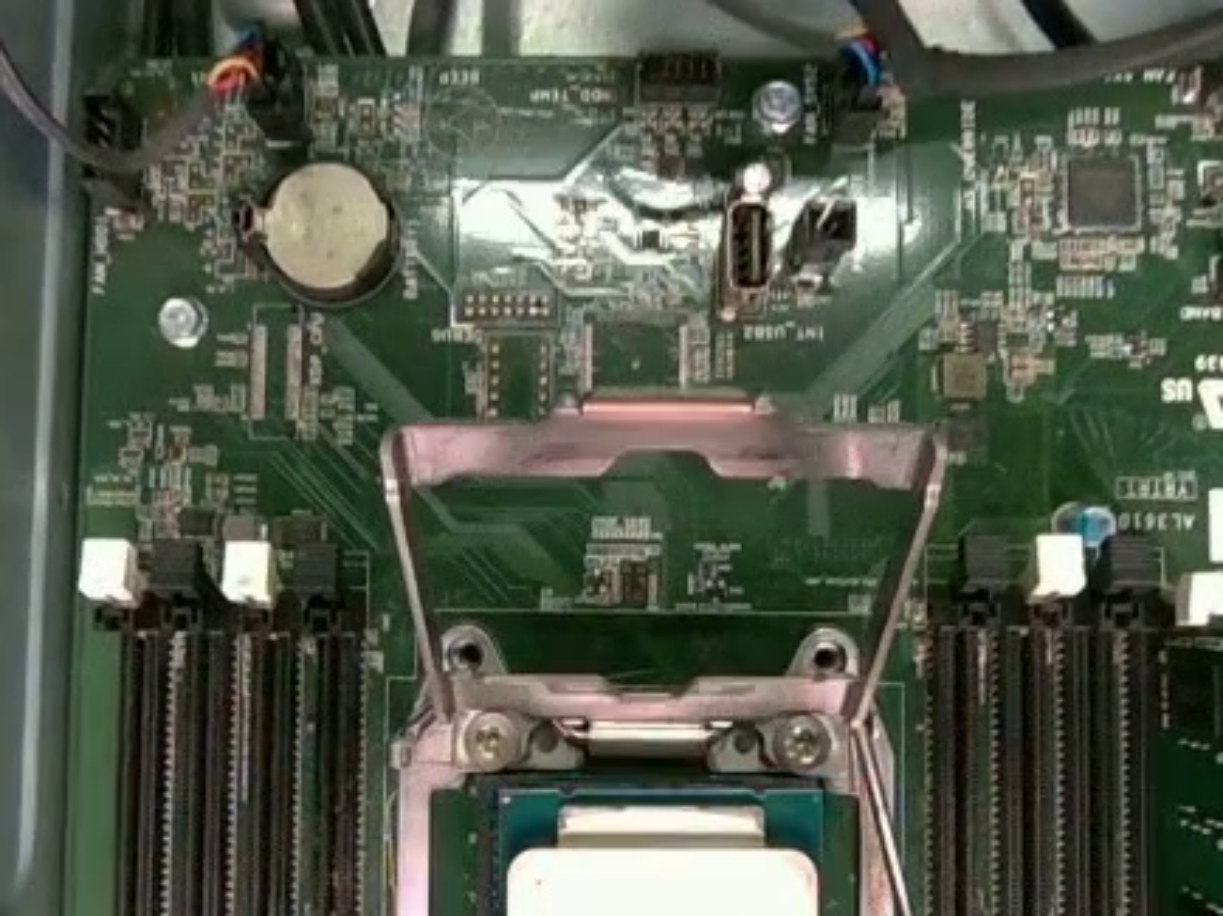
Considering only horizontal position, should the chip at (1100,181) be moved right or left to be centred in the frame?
Left.
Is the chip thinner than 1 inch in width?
Yes.
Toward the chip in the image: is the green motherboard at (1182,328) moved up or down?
Up.
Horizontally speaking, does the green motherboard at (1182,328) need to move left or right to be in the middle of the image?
Left.
